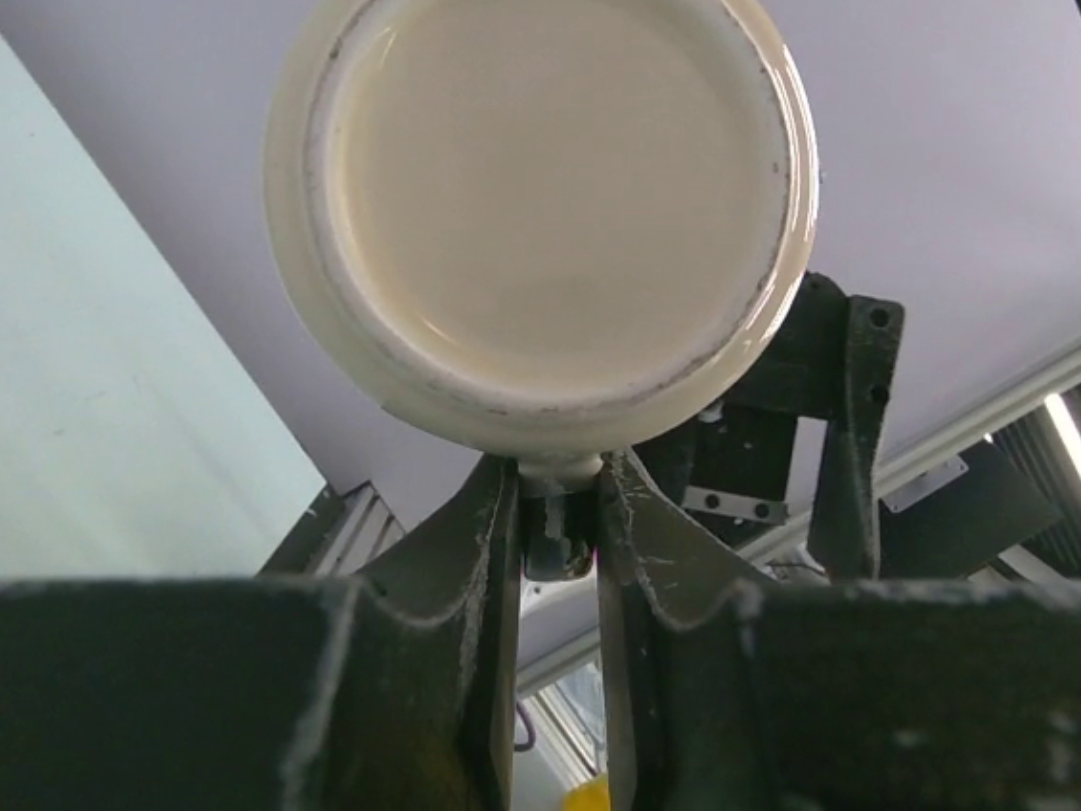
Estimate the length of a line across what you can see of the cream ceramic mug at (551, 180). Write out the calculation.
Real size ≈ 8.0 cm
Edge pixels: (293, 51), (789, 299)
Apparent size = √((789 - 293)² + (299 - 51)²) = 555 px
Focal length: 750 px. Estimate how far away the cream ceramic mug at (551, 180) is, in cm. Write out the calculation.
Depth = focal length × real size / apparent size = 750 × 8.0 / 555 = 10.8 cm
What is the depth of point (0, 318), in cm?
48.3
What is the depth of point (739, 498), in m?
0.304
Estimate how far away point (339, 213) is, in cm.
10.6
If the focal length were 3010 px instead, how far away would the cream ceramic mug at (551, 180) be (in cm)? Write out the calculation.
Depth = focal length × real size / apparent size = 3010 × 8.0 / 555 = 43.4 cm
